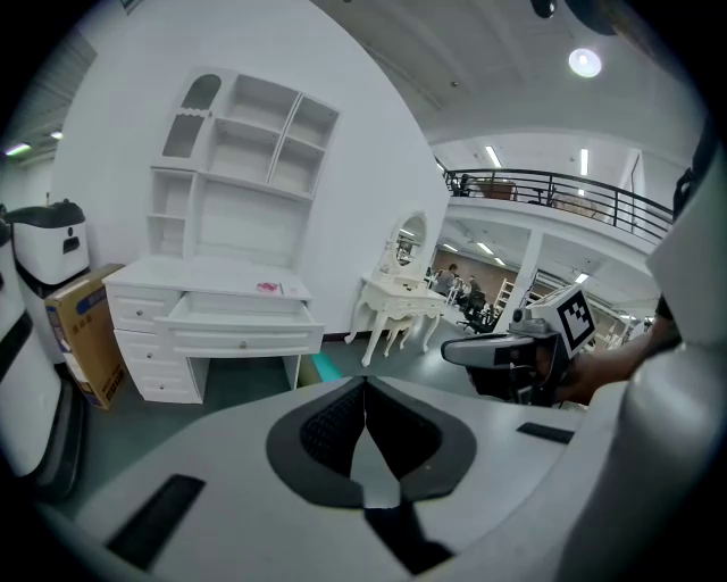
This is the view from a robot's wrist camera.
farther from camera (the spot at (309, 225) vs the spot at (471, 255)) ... spot at (471, 255)
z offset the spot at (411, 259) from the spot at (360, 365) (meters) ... 0.48
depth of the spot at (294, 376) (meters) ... 1.03
